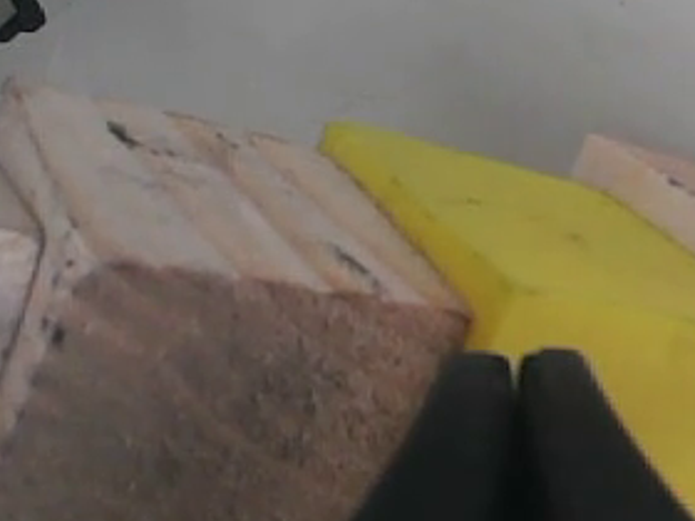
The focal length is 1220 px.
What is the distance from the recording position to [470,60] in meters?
0.408

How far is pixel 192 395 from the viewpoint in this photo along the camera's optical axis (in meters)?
0.141

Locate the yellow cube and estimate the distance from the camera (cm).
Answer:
(579, 276), 16.2 cm

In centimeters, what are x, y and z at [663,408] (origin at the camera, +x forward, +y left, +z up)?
(16.5, -4.3, -2.0)

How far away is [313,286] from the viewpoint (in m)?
0.142

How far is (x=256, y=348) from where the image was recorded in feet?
0.465

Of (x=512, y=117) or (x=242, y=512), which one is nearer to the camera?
(x=242, y=512)

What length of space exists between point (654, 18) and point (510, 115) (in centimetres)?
6.6

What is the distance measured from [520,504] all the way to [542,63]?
286mm

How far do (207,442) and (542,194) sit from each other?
0.251 ft

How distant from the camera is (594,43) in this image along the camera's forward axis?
0.354 metres

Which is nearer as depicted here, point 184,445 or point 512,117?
point 184,445

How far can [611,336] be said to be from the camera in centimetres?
15.7

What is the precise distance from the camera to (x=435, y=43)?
428 mm

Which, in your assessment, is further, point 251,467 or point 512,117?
point 512,117

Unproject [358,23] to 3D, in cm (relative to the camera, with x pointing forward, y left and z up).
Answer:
(47.9, -0.4, 9.3)

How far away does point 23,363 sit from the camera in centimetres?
13.6
